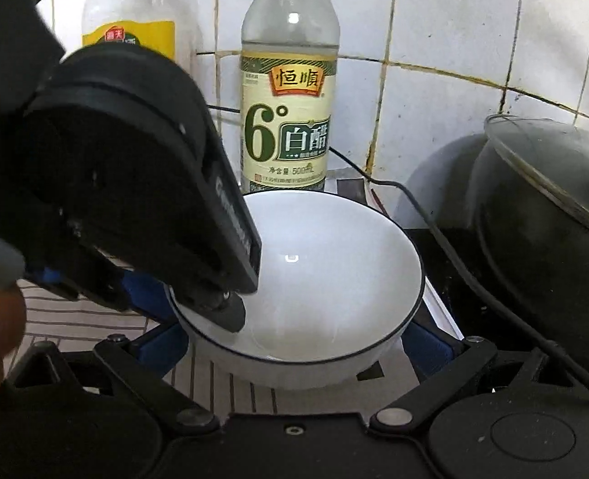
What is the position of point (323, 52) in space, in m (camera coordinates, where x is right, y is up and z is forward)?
(0.017, 0.111, 0.182)

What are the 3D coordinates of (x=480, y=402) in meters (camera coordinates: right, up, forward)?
(0.037, -0.033, 0.056)

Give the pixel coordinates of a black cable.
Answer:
(458,263)

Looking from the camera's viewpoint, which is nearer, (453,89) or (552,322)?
(552,322)

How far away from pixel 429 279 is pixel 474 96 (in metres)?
0.203

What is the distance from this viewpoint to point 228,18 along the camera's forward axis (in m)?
0.233

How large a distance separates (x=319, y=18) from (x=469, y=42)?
7.40 inches

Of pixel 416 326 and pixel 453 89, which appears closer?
pixel 416 326

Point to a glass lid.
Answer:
[567,163]

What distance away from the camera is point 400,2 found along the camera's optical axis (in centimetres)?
23.7

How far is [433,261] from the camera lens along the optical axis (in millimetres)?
258

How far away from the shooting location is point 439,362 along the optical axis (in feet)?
0.325

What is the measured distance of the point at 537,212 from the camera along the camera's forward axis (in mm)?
161

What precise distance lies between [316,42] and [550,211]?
0.166m

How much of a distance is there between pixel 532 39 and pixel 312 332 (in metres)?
0.378

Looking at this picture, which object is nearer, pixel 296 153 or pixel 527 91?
pixel 296 153

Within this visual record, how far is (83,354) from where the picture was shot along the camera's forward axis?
0.079 metres

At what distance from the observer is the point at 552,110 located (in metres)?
0.307

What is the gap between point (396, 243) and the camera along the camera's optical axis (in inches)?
6.21
